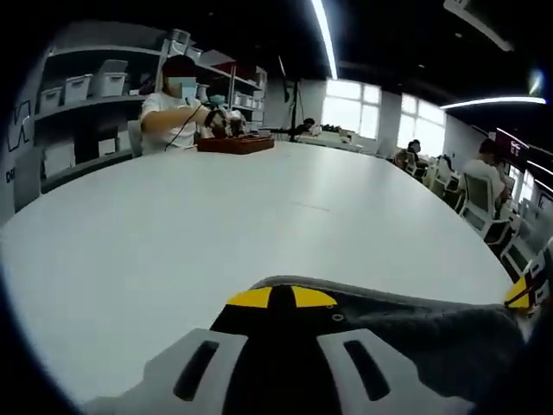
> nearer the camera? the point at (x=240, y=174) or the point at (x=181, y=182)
point at (x=181, y=182)
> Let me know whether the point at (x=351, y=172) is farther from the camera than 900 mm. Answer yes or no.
no
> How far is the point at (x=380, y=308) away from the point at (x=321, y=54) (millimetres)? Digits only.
4718
